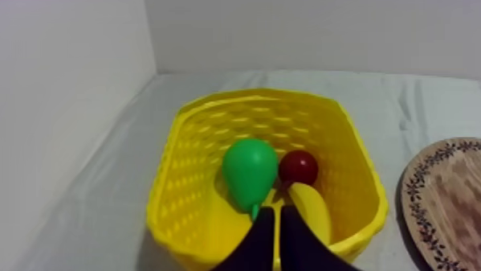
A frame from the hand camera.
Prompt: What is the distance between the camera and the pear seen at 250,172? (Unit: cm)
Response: Roughly 33.9 centimeters from the viewpoint.

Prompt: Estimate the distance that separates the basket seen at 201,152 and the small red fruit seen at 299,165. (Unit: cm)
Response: That's roughly 12.0 centimeters.

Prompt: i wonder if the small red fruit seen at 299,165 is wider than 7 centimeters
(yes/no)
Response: no

